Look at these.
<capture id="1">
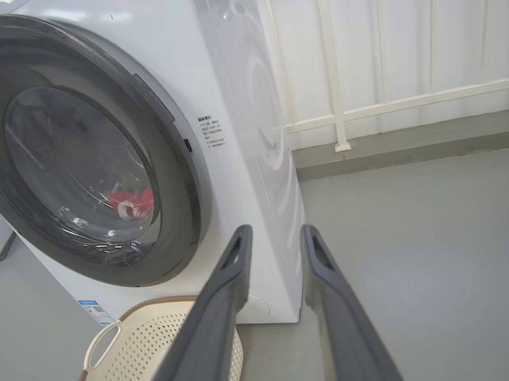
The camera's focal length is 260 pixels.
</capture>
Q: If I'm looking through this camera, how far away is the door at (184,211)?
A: 41.4 cm
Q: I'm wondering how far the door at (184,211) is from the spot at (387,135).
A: 123.6 cm
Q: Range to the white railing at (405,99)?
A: 119.6 cm
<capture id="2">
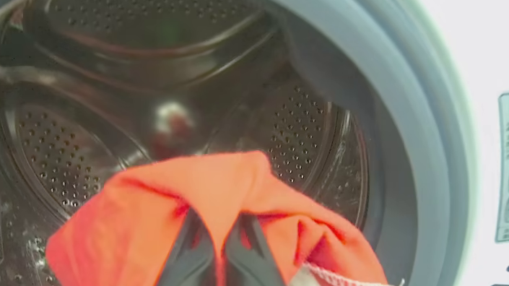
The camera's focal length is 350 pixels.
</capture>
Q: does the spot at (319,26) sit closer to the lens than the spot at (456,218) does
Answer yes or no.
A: yes
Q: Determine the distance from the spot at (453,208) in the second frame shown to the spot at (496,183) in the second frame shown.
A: 2.3 cm
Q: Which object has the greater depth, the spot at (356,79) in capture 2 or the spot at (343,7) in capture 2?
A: the spot at (356,79) in capture 2
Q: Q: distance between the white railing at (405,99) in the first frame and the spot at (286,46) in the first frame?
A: 60.3 cm
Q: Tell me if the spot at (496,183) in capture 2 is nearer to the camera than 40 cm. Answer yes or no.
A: yes
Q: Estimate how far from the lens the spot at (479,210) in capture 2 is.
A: 18.3 cm
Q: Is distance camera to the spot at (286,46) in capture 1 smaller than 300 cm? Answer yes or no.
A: yes
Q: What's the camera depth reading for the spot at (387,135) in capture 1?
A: 131.8 cm
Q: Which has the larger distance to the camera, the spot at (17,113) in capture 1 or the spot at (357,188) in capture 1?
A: the spot at (357,188) in capture 1
